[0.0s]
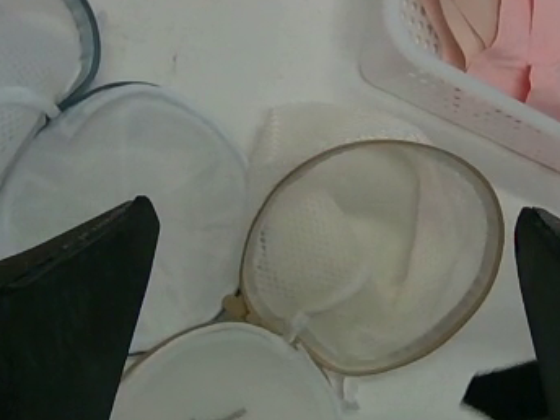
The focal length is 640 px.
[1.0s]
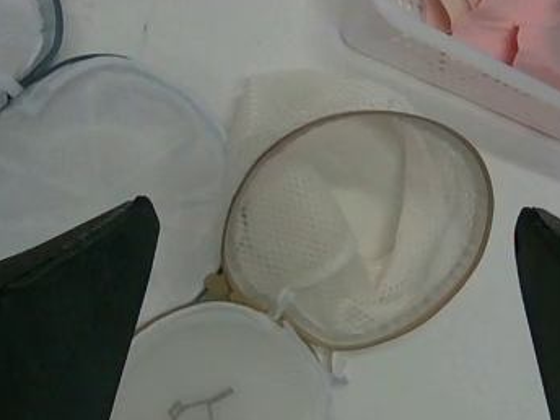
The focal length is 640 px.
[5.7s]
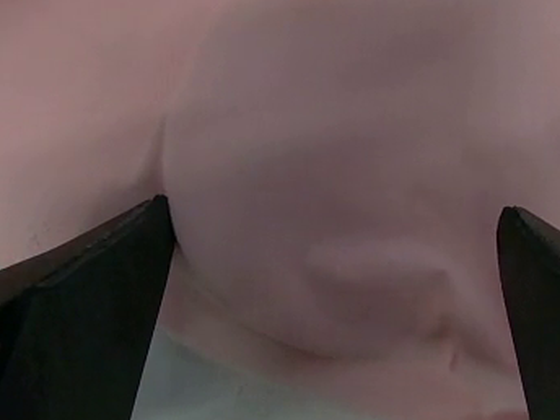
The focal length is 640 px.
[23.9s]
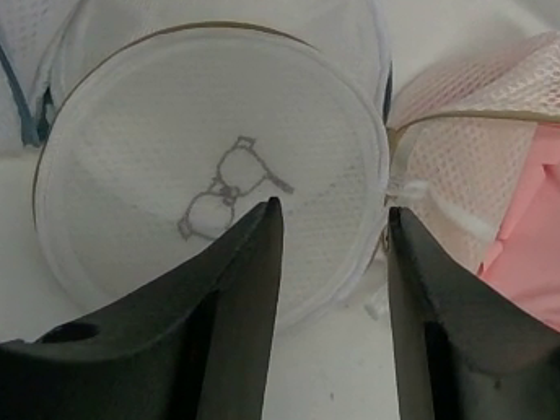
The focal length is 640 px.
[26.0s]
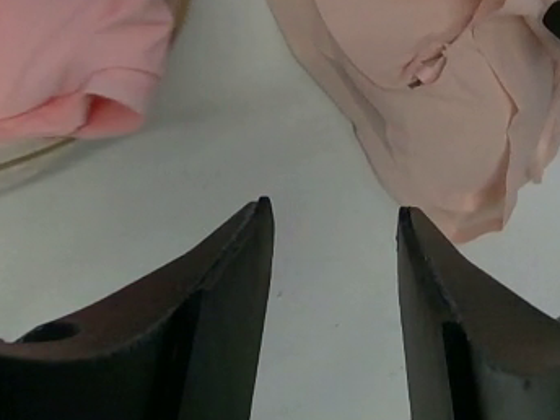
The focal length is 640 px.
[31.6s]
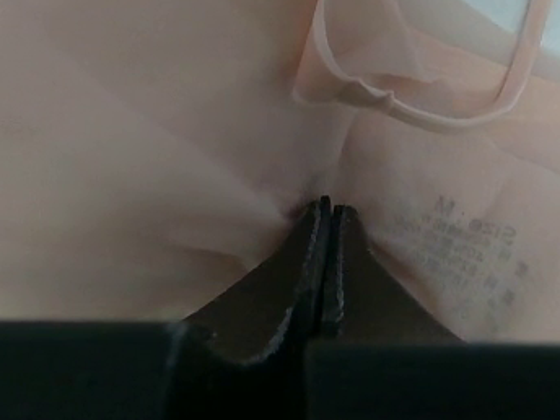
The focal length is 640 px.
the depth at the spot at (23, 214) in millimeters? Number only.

138

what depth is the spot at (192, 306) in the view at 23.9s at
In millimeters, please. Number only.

89

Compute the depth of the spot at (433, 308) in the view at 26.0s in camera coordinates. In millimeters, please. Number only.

88

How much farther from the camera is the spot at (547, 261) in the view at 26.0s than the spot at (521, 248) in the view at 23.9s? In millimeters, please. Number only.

66

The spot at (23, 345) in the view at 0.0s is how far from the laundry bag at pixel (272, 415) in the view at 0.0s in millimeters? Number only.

343

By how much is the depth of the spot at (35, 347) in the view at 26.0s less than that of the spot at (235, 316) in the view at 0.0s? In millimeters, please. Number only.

347

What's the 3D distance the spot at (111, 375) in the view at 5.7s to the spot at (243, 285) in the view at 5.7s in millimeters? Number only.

53

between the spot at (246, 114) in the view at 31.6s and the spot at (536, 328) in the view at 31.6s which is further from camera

spot at (536, 328) in the view at 31.6s

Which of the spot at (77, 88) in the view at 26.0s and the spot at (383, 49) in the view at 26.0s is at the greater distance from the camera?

spot at (383, 49) in the view at 26.0s

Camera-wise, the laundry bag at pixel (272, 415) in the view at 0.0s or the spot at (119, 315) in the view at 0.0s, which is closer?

spot at (119, 315) in the view at 0.0s

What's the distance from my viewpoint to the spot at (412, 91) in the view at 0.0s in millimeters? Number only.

496

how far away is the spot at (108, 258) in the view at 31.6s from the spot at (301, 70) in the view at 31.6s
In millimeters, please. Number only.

59

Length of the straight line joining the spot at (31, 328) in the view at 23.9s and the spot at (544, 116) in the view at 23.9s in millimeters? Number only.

258

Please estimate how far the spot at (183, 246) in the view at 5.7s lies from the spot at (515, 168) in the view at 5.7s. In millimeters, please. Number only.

92

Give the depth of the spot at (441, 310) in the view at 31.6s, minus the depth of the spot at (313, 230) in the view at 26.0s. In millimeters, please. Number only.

-178

